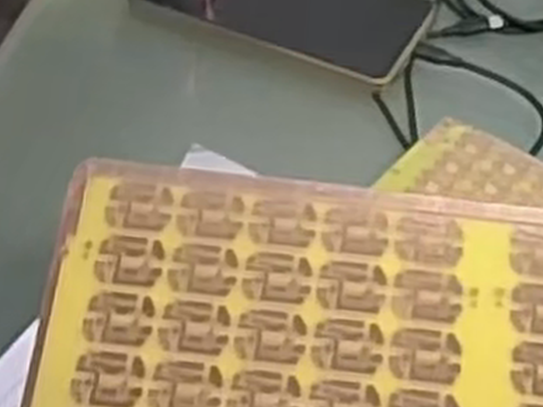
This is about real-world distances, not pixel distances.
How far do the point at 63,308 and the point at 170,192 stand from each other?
4.5 centimetres

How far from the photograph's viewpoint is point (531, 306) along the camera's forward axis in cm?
30.8

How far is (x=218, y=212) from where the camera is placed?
317 mm

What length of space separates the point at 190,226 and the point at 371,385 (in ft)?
0.220

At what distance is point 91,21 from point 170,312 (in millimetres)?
400

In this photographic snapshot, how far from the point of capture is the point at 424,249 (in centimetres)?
31.4

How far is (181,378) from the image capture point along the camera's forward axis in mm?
296

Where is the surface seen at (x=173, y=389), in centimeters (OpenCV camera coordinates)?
(-2.6, 4.9, 29.5)

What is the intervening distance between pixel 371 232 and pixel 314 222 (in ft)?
0.053

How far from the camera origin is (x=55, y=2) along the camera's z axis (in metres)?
0.630

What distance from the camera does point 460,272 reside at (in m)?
0.311

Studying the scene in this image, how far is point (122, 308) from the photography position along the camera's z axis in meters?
0.304

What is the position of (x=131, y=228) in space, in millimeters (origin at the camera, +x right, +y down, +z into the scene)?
(-40, 7, 315)

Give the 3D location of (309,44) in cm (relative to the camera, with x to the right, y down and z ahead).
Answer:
(2.7, -11.2, 76.4)

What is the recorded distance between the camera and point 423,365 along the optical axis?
0.299m

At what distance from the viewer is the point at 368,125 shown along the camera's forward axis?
58.6 centimetres

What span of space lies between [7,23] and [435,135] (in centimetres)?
23.4

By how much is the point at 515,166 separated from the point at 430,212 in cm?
20.7
